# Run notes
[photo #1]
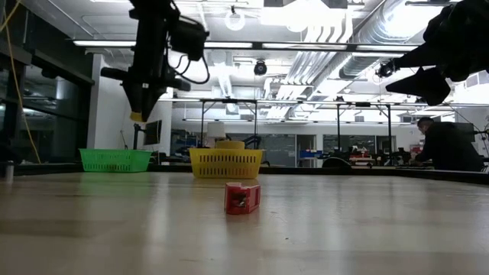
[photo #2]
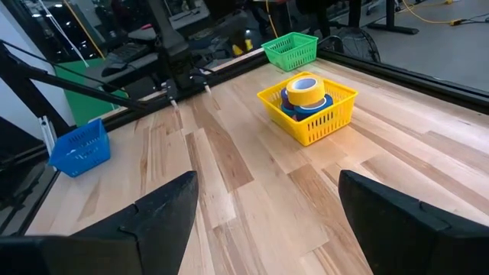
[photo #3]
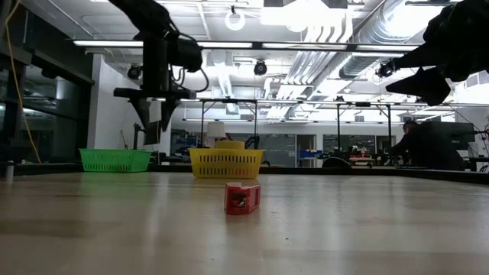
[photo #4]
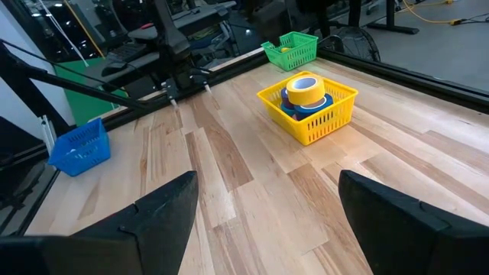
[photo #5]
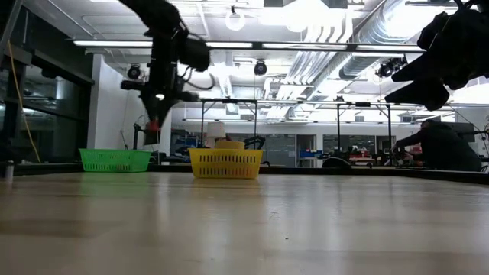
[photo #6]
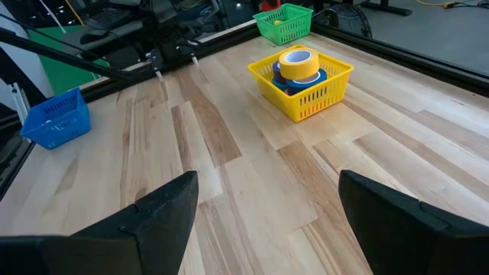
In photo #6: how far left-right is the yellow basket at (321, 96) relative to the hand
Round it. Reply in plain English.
4 inches right, approximately.
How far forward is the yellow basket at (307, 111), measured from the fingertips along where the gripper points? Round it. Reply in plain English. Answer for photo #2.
Approx. 11 inches.
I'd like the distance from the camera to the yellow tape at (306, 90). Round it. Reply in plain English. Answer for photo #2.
That's 15 inches.
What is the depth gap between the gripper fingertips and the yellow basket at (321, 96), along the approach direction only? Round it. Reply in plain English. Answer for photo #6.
Approximately 10 inches.
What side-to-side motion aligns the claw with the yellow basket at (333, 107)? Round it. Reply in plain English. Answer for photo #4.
About 4 inches right, I think.
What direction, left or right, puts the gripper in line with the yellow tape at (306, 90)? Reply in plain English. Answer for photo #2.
Pretty sure it's right.
